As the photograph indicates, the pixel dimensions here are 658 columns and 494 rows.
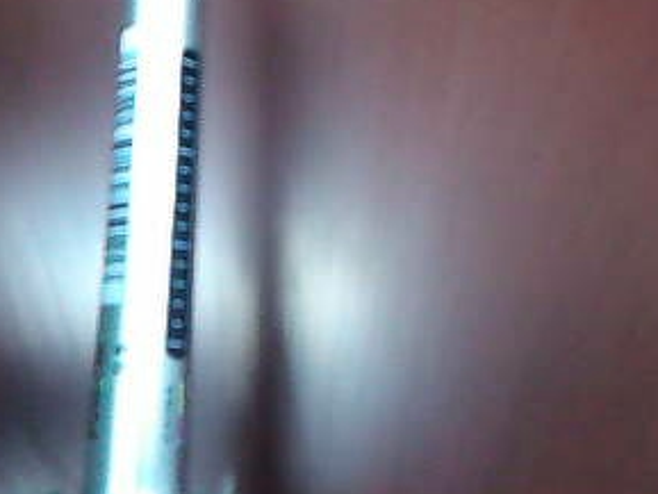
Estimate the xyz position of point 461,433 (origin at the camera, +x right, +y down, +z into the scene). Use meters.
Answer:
(0.018, 0.026, 0.152)

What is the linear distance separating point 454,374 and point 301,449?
0.080 feet

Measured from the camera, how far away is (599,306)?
0.153 meters

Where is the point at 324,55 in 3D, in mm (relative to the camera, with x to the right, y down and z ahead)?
(-1, -31, 165)

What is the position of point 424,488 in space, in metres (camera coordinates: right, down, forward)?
(0.013, 0.033, 0.151)

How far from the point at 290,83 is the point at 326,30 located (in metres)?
0.011

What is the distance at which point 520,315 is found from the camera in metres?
0.154

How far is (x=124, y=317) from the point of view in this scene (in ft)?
0.338

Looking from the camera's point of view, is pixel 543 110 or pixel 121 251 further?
pixel 543 110

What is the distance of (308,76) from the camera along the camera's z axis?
0.541 feet

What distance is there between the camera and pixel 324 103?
0.164 meters

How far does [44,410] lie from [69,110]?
0.049m

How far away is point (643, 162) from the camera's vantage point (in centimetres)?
15.6

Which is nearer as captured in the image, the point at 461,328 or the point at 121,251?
the point at 121,251

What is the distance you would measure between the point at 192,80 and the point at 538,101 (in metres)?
0.067

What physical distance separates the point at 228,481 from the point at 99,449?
0.187 feet

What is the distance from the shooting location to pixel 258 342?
0.158 m

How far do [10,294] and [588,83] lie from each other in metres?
0.096

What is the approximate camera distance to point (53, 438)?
0.159 meters

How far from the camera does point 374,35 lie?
6.48 inches
